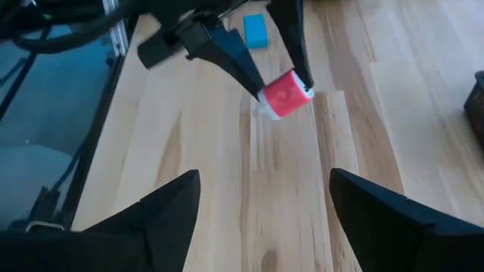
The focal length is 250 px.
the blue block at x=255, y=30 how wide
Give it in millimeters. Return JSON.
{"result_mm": 37}
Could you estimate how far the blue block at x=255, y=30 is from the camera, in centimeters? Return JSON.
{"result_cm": 41}
